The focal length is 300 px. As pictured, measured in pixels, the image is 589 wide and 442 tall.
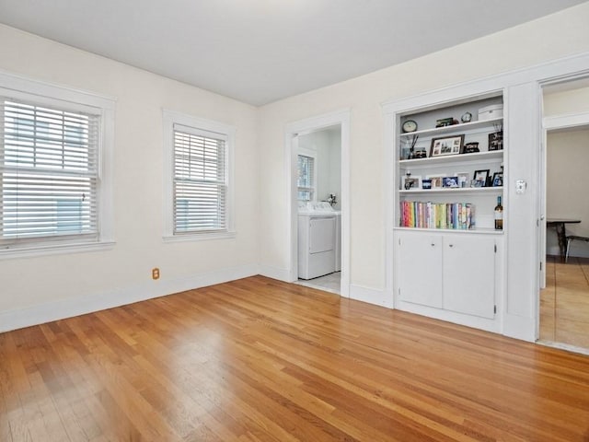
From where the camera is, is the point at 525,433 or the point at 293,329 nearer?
the point at 525,433

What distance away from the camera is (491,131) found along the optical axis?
9.68 ft

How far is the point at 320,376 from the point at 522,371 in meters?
1.35

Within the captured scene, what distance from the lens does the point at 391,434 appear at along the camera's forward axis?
4.76 feet

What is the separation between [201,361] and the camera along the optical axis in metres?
2.14

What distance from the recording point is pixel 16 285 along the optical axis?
2.70 meters

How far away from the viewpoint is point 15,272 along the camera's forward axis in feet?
8.82

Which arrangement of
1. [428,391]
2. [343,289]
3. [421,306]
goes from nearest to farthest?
[428,391], [421,306], [343,289]

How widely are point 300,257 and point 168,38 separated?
3.12 m

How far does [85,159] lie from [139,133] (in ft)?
2.10

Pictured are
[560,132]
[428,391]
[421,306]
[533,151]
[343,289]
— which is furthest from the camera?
[560,132]

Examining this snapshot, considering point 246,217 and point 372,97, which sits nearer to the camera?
point 372,97

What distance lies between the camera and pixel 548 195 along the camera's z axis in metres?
6.82

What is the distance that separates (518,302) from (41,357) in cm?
374

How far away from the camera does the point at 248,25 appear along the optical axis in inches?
102

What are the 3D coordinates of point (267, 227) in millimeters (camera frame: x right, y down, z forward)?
(-426, 108, 4734)

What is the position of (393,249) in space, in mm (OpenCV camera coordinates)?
(1077, 306, 3287)

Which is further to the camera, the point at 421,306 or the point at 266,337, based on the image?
the point at 421,306

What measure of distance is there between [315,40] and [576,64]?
81.8 inches

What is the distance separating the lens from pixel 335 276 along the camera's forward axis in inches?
186

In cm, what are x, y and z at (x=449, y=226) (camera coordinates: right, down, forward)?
(155, 6, 303)

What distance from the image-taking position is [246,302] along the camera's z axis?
11.4ft

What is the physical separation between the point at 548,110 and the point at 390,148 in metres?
2.93
